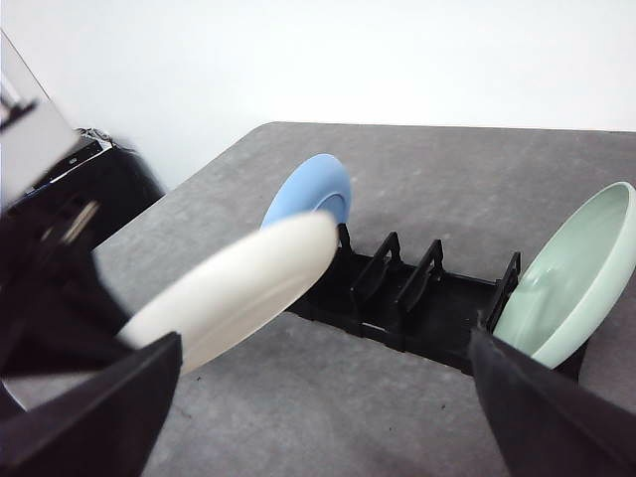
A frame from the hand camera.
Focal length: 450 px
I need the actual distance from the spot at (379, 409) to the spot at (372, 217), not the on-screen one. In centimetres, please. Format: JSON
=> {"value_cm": 32.6}
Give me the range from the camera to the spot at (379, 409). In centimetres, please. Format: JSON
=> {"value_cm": 45.4}
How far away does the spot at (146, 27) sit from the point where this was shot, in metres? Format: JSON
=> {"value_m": 1.169}
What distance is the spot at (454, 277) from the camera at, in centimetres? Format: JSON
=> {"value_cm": 54.2}
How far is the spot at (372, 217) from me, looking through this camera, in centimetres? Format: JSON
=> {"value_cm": 70.7}
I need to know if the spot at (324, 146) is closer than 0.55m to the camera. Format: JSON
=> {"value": false}
